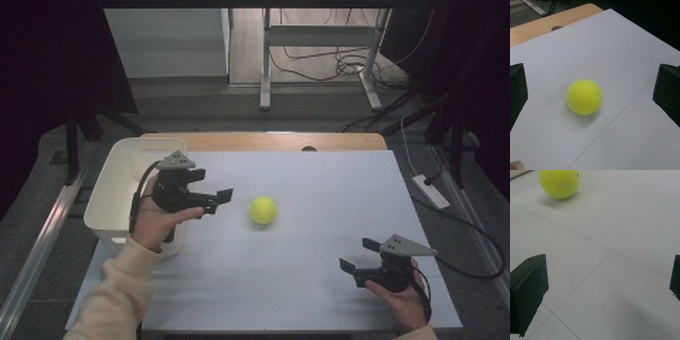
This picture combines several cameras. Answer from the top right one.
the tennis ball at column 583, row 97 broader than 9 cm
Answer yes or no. no
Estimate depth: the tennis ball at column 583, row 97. about 26 cm
